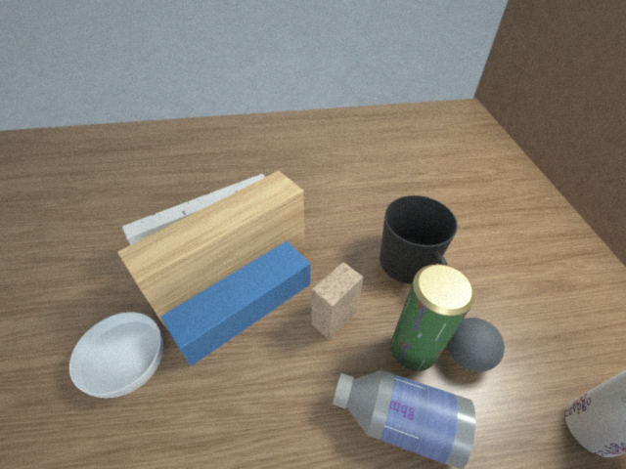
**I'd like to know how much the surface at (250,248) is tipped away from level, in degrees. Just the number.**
90

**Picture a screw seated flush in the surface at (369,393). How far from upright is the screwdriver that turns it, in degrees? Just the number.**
36

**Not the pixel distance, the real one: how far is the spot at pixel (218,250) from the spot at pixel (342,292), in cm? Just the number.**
14.8

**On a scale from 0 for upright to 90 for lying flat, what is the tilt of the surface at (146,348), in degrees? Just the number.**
90

